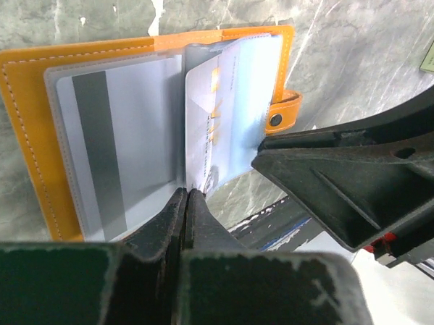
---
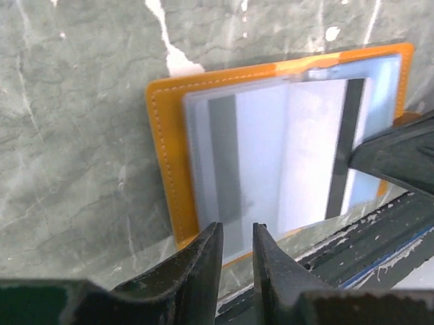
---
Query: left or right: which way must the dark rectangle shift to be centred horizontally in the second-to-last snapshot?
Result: Right.
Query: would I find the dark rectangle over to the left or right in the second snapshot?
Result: Right.
